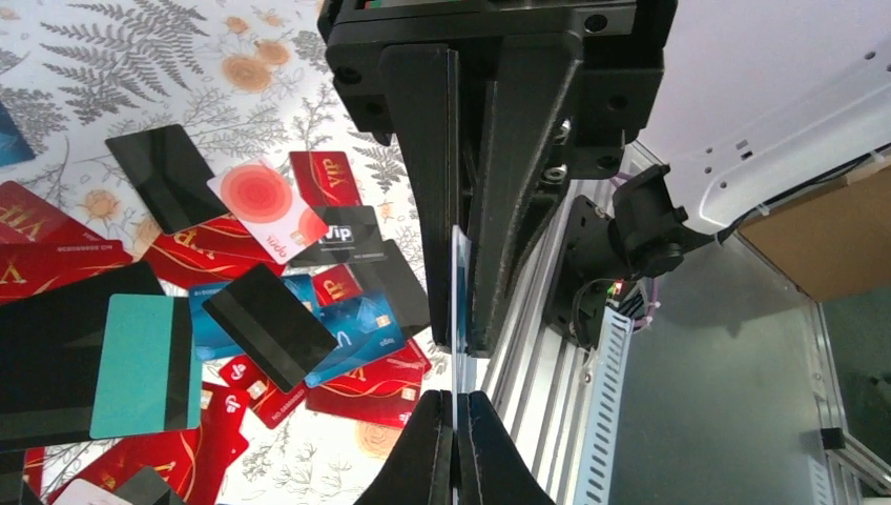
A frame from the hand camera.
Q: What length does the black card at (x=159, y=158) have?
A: Estimated 0.083 metres.
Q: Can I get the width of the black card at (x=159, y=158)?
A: 0.053 metres or so.
